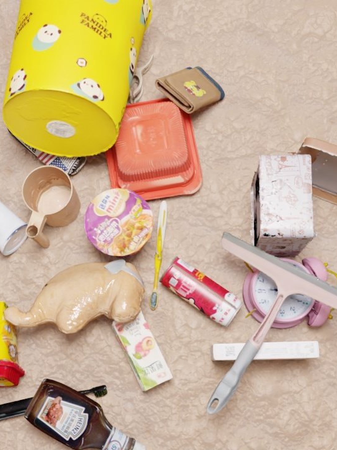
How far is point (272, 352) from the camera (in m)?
0.89
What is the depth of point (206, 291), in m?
0.92
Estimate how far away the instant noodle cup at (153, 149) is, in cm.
99.6
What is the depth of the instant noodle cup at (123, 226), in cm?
95.7
